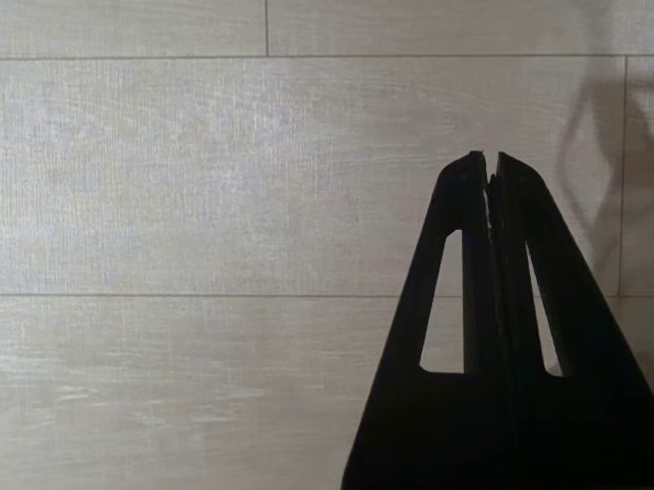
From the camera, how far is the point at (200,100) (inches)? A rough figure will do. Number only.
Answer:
22
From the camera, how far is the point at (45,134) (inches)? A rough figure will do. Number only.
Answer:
23
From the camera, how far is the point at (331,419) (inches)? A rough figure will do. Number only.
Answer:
23
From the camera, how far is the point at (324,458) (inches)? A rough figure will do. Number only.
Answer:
23
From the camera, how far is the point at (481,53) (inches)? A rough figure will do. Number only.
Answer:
20
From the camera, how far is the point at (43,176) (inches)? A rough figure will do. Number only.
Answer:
23
